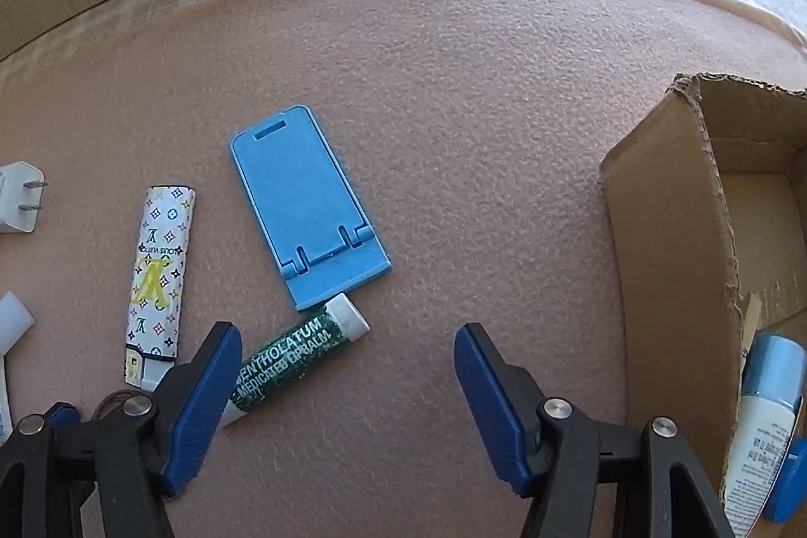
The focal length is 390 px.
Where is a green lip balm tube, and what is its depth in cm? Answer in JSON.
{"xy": [294, 367], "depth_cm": 11.8}
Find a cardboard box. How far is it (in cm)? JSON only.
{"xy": [666, 230], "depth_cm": 8.9}
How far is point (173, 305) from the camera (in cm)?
13.4
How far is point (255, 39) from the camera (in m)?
0.173
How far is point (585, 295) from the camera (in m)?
0.124
